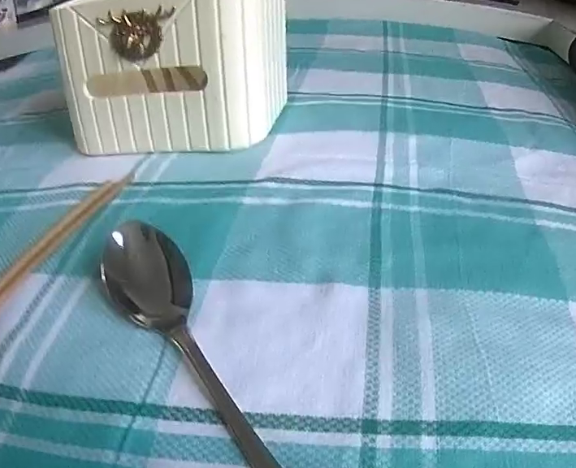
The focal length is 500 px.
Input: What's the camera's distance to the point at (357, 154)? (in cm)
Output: 35.1
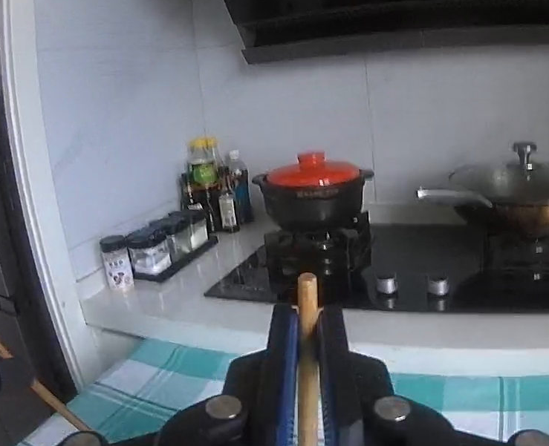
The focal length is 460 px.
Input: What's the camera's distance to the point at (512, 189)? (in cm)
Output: 69.1
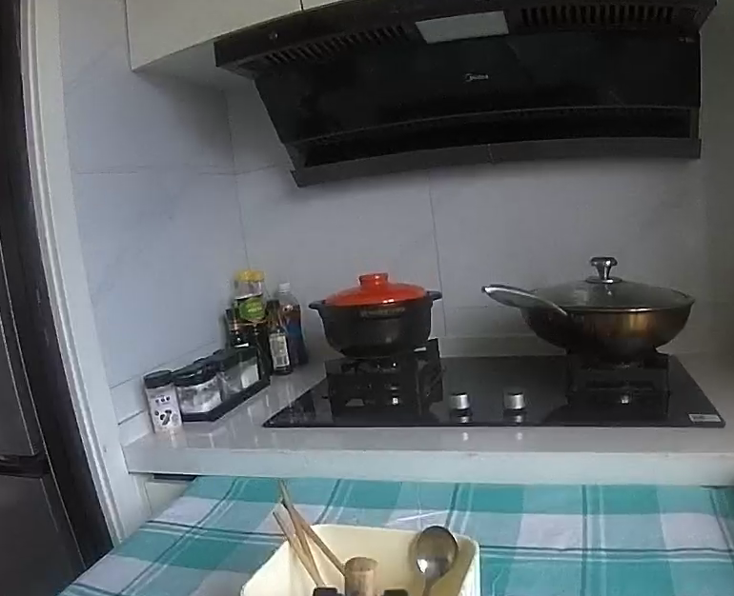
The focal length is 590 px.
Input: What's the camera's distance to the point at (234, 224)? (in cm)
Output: 144.3
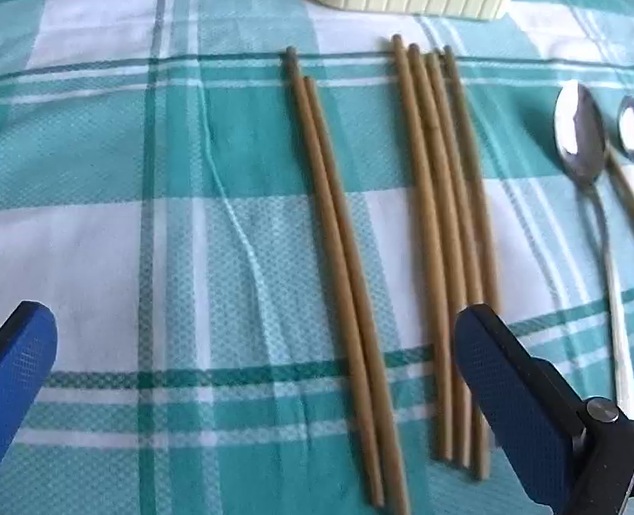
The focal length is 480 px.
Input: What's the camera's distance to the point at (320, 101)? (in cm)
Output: 23.8
